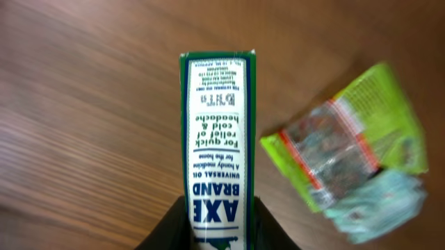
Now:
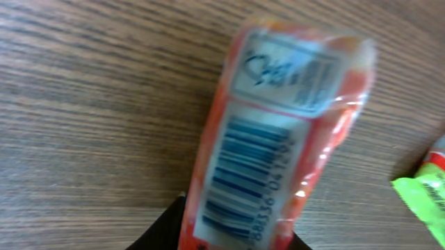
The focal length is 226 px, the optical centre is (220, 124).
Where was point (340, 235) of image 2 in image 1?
hidden
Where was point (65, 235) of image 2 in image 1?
[119, 107]
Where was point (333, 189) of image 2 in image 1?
hidden
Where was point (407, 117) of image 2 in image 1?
[267, 107]
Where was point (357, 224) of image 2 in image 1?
hidden
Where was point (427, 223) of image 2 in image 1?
[289, 178]
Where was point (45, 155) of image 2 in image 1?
[122, 79]
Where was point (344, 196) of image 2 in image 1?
hidden
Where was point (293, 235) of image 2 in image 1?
on the gripper
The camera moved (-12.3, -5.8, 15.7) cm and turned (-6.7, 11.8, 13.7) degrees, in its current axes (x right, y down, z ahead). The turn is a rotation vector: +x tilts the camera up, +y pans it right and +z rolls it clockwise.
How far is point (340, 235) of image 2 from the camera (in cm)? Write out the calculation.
Match in image 1: hidden, so can't triangulate
Depth by eye ≈ 14.9 cm
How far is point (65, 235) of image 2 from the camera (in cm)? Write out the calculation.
Match in image 1: (119, 107)
Lens distortion: small
Without the rotation = (119, 107) rotated by (6.7, -11.8, -13.7) degrees = (51, 110)
Disparity in y = 110 - 235 = -125 px
Pixels from centre = 110 - 124 = -14 px
Depth = (focal length * move down - pixels from centre * move ahead) / disparity = (226 * (-5.8) - (-14) * 15.7) / (-125) = (-1310.8 - (-219.8)) / (-125) = -1091 / (-125) = 8.7 cm
